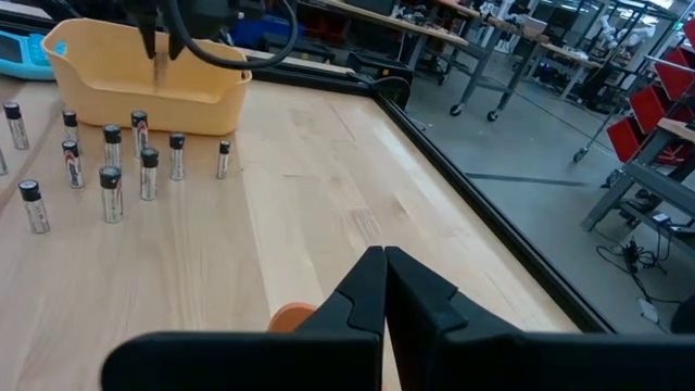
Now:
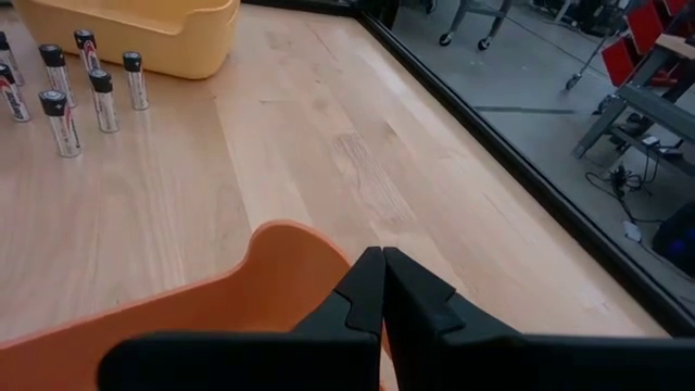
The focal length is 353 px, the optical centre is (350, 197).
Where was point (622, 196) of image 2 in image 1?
[636, 272]
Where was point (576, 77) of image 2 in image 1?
[583, 151]
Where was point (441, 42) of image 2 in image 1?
[451, 112]
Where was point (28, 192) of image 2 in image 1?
[75, 254]
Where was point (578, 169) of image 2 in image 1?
[588, 243]
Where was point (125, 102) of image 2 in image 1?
[163, 171]
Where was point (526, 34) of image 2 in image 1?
[533, 108]
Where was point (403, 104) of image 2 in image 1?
[413, 182]
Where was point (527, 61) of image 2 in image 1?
[534, 133]
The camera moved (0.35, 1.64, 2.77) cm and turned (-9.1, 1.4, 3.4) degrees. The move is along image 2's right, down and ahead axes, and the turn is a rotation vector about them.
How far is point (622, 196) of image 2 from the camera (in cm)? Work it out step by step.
In image 1: (636, 272)
Lens distortion: small
Without the rotation = (636, 272) rotated by (9.1, -1.4, -3.4) degrees = (620, 198)
Shift in x = 620 − 622 = -2 px, too small to triangulate
Depth ≈ 202.0 cm
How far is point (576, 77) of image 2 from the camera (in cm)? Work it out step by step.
In image 1: (583, 151)
Lens distortion: small
Without the rotation = (583, 151) rotated by (9.1, -1.4, -3.4) degrees = (574, 79)
Shift in x = 574 − 576 = -2 px, too small to triangulate
Depth ≈ 320.9 cm
